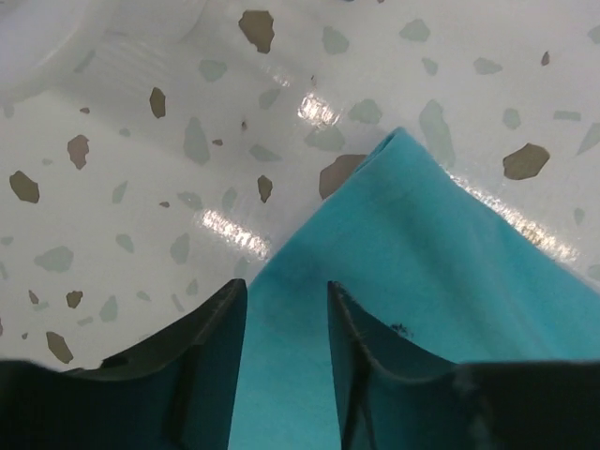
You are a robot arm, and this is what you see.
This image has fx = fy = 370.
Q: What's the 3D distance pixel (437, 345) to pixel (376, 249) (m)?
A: 0.055 metres
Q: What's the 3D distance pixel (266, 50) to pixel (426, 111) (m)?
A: 0.076 metres
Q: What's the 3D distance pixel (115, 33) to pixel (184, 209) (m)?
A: 0.089 metres
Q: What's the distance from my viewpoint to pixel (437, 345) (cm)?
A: 17.2 centimetres
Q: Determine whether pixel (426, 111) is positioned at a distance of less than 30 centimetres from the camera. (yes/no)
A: yes
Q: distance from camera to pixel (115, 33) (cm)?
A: 17.1 centimetres
